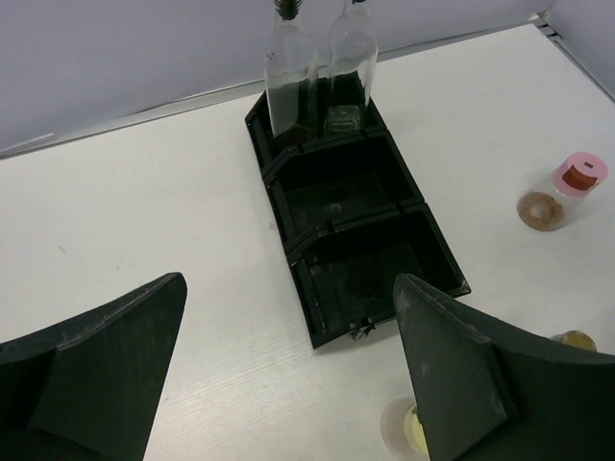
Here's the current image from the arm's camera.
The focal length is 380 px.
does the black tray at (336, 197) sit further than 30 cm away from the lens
Yes.

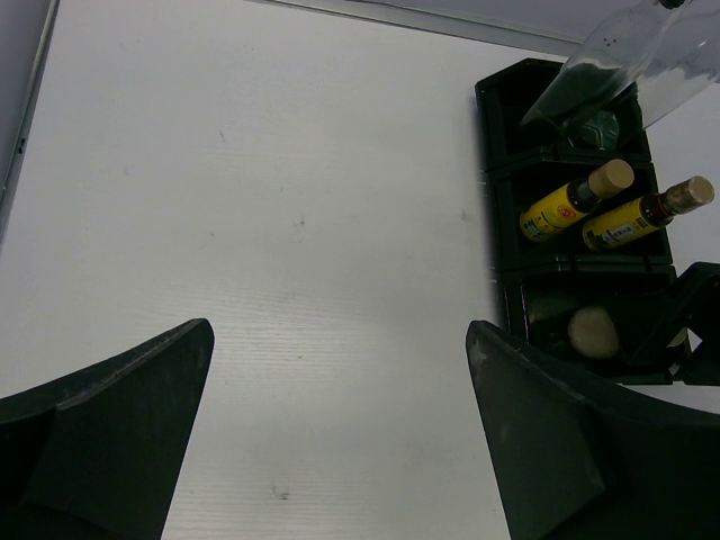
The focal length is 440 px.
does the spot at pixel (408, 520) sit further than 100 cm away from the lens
No.

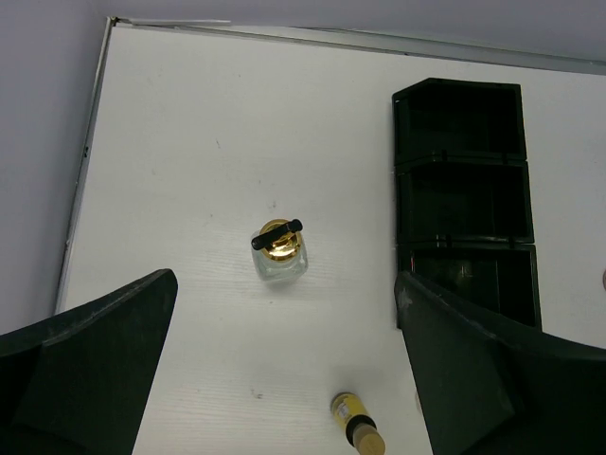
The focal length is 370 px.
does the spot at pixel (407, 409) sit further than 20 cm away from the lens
Yes.

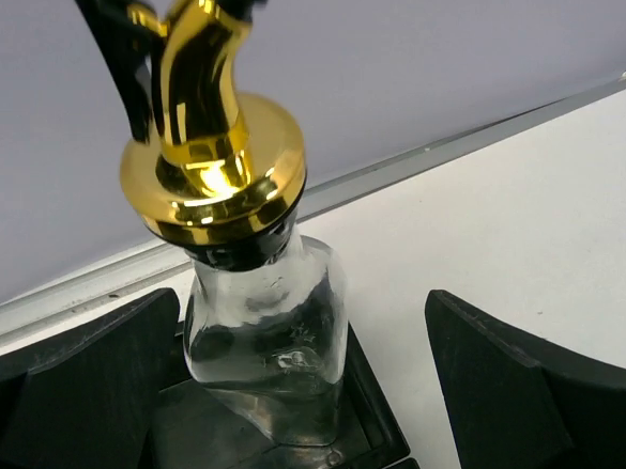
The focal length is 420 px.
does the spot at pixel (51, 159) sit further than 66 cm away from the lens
No.

